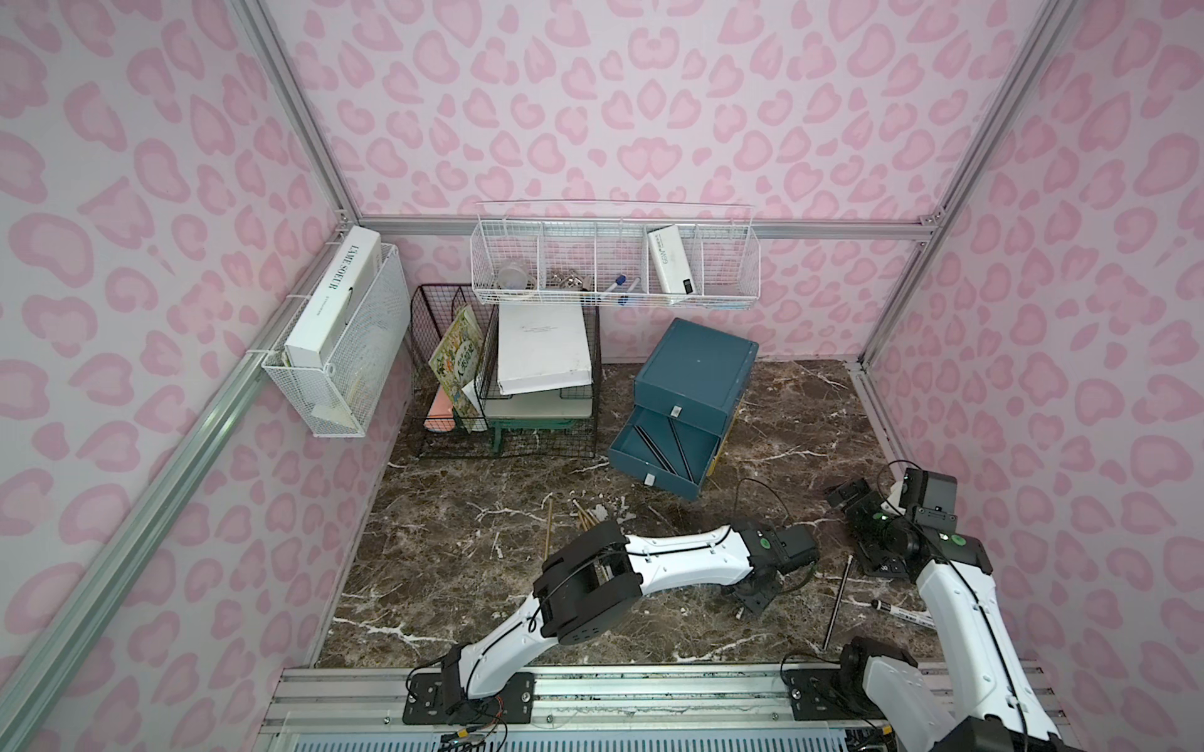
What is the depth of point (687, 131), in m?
0.85
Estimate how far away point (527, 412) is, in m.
0.91
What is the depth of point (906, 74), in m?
0.79
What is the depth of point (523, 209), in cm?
96.6
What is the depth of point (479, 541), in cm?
92.6
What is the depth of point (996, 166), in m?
0.84
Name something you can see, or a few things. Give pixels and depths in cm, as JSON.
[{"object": "teal middle drawer", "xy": [677, 455], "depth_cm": 94.7}, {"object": "black pencils in drawer", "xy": [657, 453], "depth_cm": 95.2}, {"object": "white paper stack", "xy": [543, 346], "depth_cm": 92.5}, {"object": "colorful picture book", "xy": [458, 361], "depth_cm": 101.3}, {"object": "white wire side basket", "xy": [342, 398], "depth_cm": 74.2}, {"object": "green stool frame", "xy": [497, 425], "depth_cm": 97.7}]
